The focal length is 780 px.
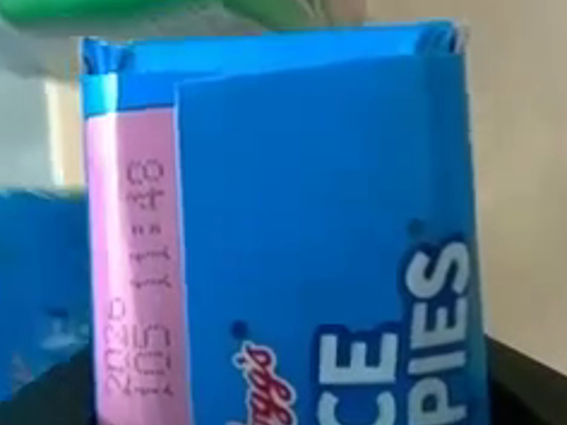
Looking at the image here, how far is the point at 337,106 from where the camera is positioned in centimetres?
7.2

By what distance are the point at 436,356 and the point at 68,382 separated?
0.125ft

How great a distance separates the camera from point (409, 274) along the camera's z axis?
2.84 inches

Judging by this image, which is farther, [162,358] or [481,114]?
[481,114]

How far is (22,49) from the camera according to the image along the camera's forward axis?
0.18 m

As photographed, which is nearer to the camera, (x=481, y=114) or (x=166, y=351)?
(x=166, y=351)

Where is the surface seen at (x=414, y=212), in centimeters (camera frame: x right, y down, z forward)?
(1.2, 0.0, 7.2)

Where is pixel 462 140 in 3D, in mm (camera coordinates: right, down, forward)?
(17, -7, 74)

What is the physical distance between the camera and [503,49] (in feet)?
0.70

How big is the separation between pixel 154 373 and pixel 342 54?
3.5 cm

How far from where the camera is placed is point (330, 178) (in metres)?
0.07

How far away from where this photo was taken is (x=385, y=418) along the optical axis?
0.07m

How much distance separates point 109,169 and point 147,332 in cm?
1.6

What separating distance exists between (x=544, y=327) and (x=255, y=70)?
0.521 ft

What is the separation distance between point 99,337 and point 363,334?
2.6 cm

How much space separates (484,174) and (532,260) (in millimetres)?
26

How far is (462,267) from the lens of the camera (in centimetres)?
7.4

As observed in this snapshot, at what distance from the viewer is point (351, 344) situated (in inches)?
2.83

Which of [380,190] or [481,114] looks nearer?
[380,190]

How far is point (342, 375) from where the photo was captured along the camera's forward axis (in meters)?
0.07

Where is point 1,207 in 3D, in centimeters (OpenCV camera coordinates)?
(-5.0, -0.1, 13.4)
